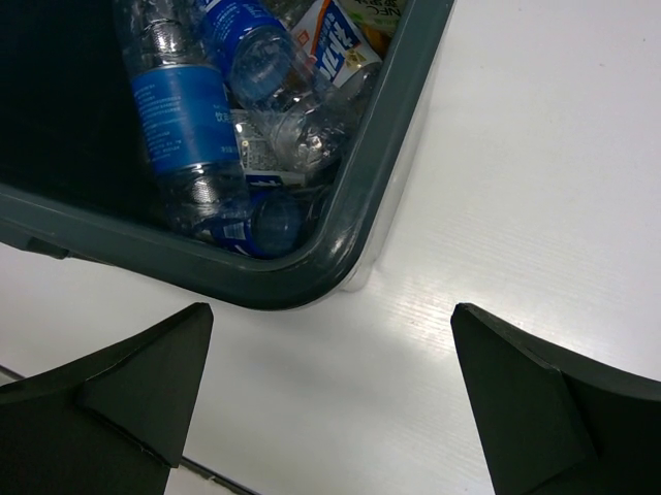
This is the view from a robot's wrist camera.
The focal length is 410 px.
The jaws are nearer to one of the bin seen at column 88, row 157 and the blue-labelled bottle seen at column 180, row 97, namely the blue-labelled bottle.
